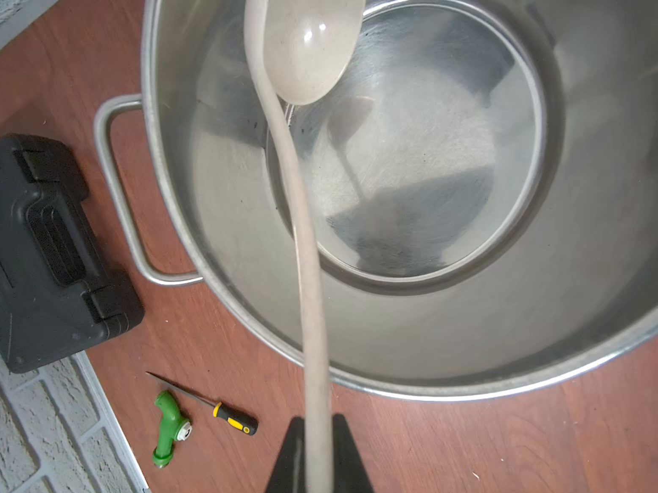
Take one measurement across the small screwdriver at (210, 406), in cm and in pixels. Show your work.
Real size: about 15.1 cm
Edges: (158, 380), (257, 429)
Size in the image = sqrt((257 - 158)^2 + (429 - 380)^2) = 110 px
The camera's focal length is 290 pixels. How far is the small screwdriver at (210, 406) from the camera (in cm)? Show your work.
Distance from the camera = focal length * real size / size in the image = 290 * 15.1 / 110 = 39.8 cm
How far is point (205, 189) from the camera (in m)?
0.17
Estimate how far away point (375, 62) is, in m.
0.25
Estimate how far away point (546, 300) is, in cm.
16.6
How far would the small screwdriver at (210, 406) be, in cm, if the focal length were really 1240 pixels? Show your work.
Distance from the camera = focal length * real size / size in the image = 1240 * 15.1 / 110 = 170.2 cm
